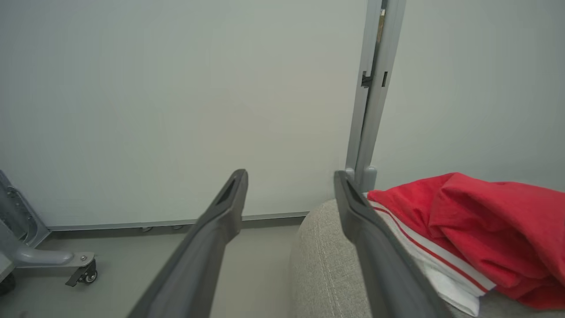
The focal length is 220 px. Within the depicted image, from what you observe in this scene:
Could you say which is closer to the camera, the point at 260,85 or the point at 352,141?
the point at 260,85

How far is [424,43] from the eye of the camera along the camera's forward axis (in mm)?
478

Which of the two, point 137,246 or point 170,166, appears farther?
point 137,246

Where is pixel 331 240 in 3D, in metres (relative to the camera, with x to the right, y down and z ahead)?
(0.067, 0.111, 0.291)

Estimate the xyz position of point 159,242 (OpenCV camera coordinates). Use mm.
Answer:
(-399, 272, 696)

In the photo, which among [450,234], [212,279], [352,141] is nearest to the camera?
[212,279]

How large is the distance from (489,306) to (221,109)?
53.2 cm

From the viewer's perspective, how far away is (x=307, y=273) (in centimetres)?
28.5

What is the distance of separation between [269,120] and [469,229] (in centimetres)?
43.7

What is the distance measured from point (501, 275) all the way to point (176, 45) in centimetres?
58.1

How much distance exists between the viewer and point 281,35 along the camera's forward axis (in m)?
0.451

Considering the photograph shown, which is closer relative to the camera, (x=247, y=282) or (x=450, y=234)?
(x=450, y=234)

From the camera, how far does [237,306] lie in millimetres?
522

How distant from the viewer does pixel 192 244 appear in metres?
0.070

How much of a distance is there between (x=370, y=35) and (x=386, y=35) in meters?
0.037

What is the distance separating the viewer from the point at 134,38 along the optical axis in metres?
0.428

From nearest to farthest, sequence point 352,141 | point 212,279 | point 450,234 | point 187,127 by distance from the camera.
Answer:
1. point 212,279
2. point 450,234
3. point 187,127
4. point 352,141

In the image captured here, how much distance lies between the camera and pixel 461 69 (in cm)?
50.8

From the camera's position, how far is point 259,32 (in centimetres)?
44.5

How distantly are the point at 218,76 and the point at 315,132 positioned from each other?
0.888 ft

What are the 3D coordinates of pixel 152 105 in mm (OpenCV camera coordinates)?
(-301, -124, 497)

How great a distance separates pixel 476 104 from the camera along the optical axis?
0.554 m

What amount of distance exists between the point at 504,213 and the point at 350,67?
1.389 feet
